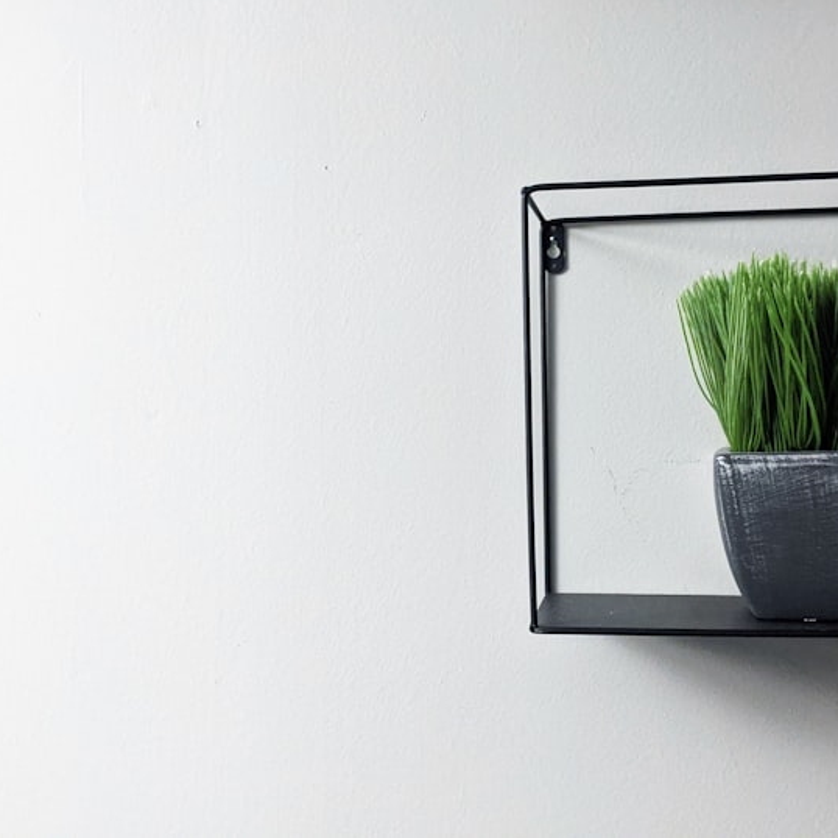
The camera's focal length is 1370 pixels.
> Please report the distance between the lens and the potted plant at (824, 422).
About 730 millimeters.
